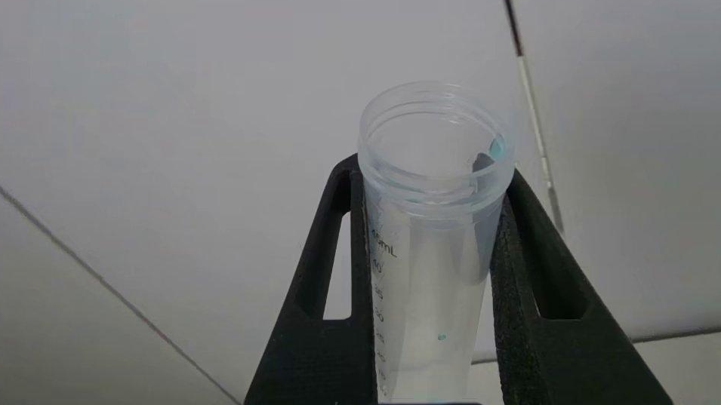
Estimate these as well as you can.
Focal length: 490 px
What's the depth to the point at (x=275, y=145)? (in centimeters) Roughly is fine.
I'd say 34cm.
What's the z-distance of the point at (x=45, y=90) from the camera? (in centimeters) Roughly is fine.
I'd say 34cm.
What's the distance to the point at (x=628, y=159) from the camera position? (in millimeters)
The camera is 320mm from the point at (x=628, y=159).
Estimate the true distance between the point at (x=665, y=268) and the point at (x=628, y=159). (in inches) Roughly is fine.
I get 5in.
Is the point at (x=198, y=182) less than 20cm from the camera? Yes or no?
No
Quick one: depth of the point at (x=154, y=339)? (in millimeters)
It's about 555mm away.
